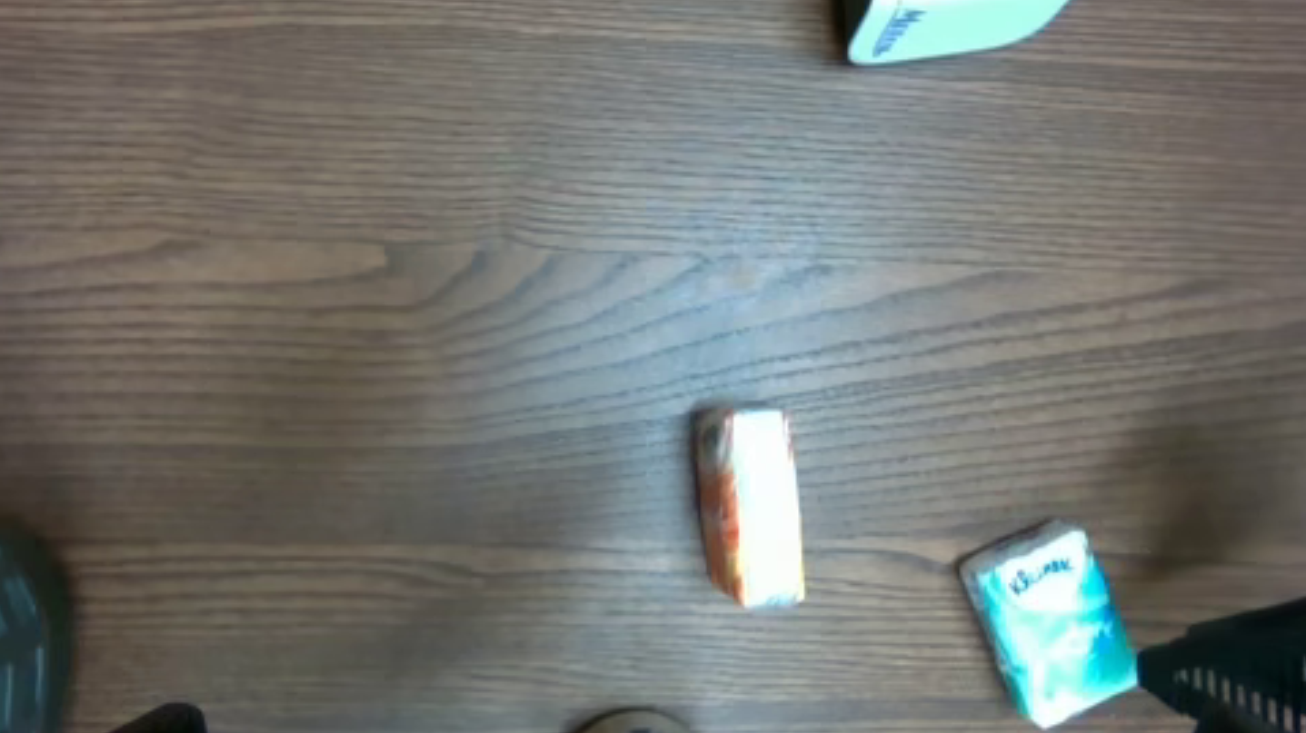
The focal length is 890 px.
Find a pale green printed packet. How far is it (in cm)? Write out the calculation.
Position in the image: (1037, 581)
Opposite edges: (1017, 538), (1087, 706)
Span in the image = √((1087 − 1017)² + (706 − 538)²) = 182 px
Real span ≈ 7.8 cm
Distance from the camera = focal length × real span / span in the image = 890 × 7.8 / 182 = 38.1 cm
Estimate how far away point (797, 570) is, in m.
0.331
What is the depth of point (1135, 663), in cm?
37.8
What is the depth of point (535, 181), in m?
0.364
